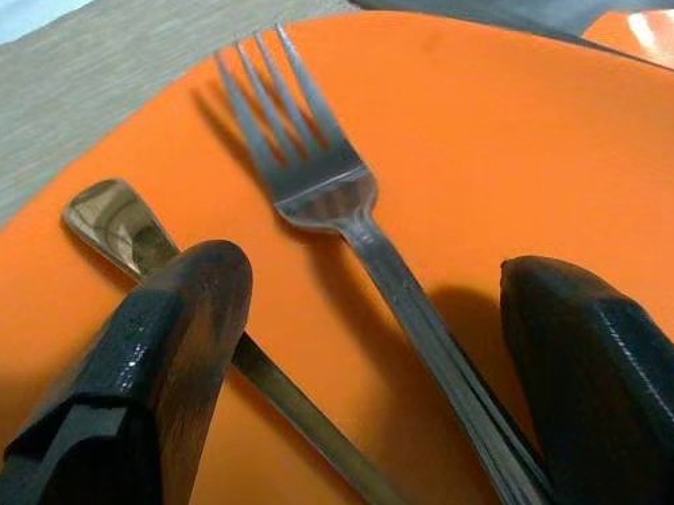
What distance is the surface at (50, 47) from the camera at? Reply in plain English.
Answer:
Looking through the camera, the surface at (50, 47) is about 236 mm away.
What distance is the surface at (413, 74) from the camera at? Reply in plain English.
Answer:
Looking through the camera, the surface at (413, 74) is about 153 mm away.
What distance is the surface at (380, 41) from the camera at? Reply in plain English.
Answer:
Looking through the camera, the surface at (380, 41) is about 158 mm away.
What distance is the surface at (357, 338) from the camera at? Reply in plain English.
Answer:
Looking through the camera, the surface at (357, 338) is about 113 mm away.
